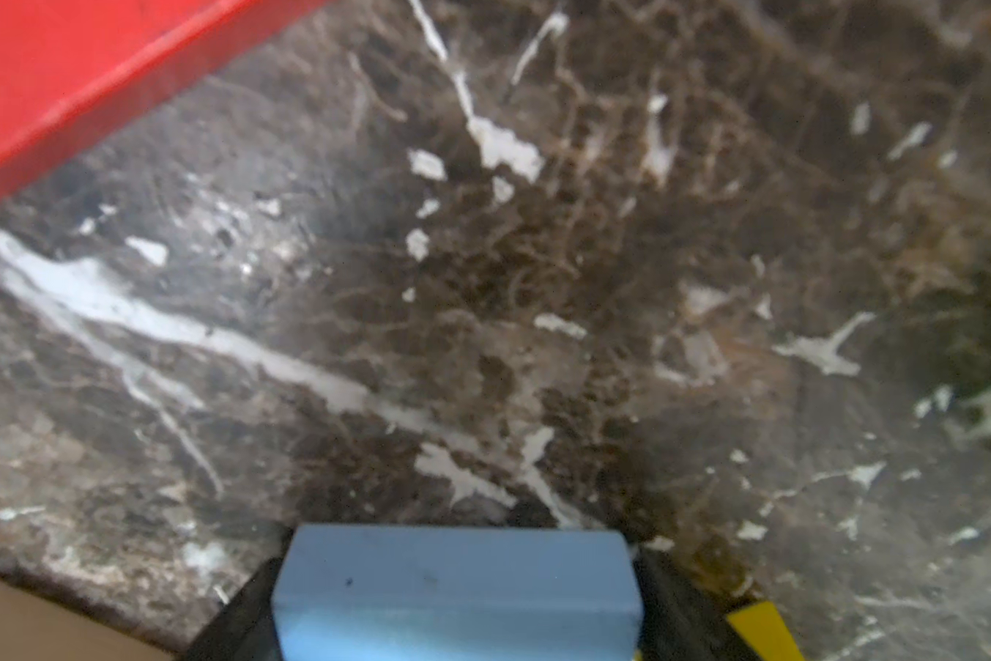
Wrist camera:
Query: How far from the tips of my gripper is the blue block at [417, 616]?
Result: 0.7 inches.
